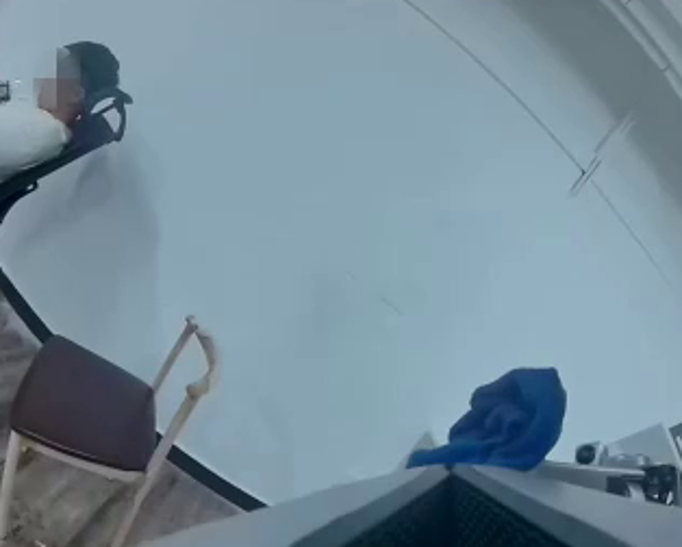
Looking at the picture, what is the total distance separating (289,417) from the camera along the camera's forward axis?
1254 millimetres

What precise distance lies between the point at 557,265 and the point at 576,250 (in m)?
0.134

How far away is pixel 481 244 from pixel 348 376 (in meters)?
0.752

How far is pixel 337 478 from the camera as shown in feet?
4.059

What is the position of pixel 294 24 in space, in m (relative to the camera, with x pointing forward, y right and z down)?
(1.298, -0.252, -1.055)

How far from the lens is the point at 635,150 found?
4.006 feet

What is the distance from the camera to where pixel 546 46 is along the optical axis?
1251mm

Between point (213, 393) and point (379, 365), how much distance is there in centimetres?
66.3

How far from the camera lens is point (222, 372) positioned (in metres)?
1.270

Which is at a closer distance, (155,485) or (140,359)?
(155,485)

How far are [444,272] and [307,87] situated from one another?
3.028 feet

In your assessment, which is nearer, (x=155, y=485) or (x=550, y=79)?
(x=155, y=485)

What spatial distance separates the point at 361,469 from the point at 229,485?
55.8 cm

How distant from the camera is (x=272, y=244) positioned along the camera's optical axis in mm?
1276

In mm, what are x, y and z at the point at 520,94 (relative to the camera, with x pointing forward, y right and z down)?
(1255, 750, -842)

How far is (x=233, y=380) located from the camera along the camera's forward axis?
1268mm

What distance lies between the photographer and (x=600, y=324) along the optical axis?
3.955ft

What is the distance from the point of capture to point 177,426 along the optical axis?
68.8cm

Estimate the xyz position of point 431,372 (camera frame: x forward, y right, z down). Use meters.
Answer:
(1.235, 0.348, 0.395)

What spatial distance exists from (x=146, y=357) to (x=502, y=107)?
1801 millimetres
